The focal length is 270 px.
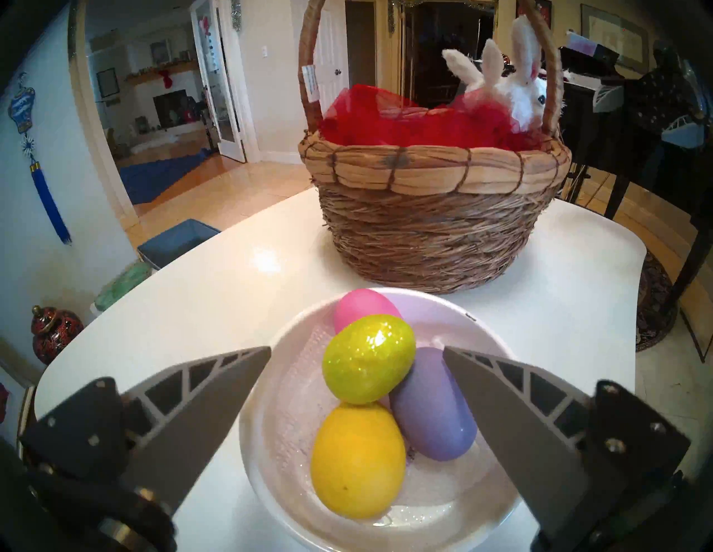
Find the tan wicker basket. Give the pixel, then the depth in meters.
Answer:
(432, 231), 0.189 meters

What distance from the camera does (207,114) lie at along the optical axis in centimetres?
341.7

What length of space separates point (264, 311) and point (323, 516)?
0.166 meters

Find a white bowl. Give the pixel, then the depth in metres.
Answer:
(270, 385), 0.143 metres

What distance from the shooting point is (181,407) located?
0.063 metres

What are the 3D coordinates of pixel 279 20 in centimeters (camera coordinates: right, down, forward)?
(-71.8, -240.2, 213.0)

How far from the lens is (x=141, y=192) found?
8.736 feet

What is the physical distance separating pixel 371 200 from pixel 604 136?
1124 millimetres

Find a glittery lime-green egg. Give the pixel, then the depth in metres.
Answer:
[368, 358], 0.108 metres

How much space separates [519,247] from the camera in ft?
0.723

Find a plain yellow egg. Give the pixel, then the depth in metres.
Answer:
[357,460], 0.096 metres

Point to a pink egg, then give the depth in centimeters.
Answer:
(361, 306), 14.9 centimeters

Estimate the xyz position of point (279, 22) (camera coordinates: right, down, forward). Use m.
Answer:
(-0.722, -2.390, 2.144)

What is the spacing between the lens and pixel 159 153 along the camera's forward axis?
3.738 meters

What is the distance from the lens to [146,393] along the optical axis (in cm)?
6.3

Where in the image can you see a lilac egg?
(432, 408)

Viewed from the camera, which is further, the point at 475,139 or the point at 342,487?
the point at 475,139

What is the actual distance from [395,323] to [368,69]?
4721 millimetres

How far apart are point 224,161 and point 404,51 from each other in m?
3.080

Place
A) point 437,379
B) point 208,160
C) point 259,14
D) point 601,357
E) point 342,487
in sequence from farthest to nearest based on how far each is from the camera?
point 208,160 > point 259,14 > point 601,357 > point 437,379 > point 342,487

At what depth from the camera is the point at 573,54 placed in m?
0.981

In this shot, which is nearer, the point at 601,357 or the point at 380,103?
the point at 601,357

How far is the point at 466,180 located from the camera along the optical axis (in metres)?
0.156
